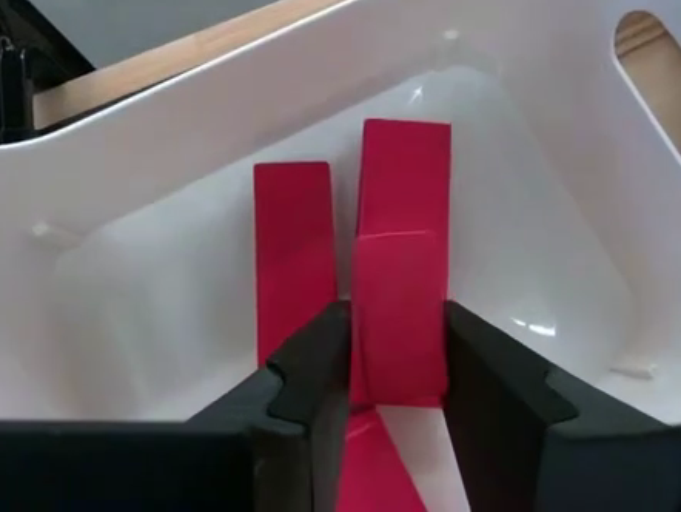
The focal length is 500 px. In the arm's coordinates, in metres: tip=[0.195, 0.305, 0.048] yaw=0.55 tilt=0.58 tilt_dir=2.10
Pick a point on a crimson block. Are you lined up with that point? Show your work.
Crimson block: pixel (401, 290)
Going straight down, the gripper lands at: (400, 326)
Gap right in the picture: about -0.001 m
Gap up in the picture: about 0.006 m
Picture right, in the arm's axes = (cos(yaw), sin(yaw)) = (cos(0.55), sin(0.55)) = (0.853, 0.523)
Picture up, in the arm's axes = (-sin(yaw), cos(yaw)) = (-0.523, 0.853)
Move = gap right * picture right + gap up * picture up = -0.001 * (0.853, 0.523) + 0.006 * (-0.523, 0.853) = (-0.004, 0.005) m
New position = tip + move = (0.195, 0.305) + (-0.004, 0.005) = (0.191, 0.310) m
Distance to move = sqrt((-0.004)^2 + 0.005^2) = 0.006 m
Lined up (within 0.02 m)? 0.006 < 0.02, so yes
